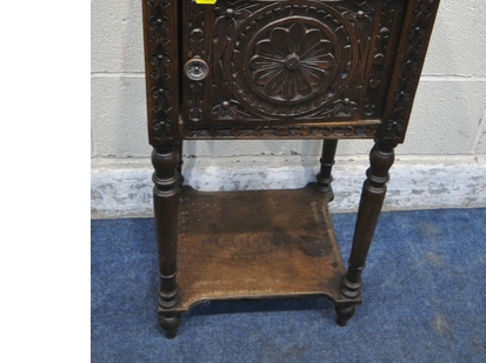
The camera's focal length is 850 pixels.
Planning a pinch grasp on the carved rosette medallion at (290,61): how wide is it? Tell me briefly.
Answer:
The carved rosette medallion at (290,61) measures 6.6 inches across.
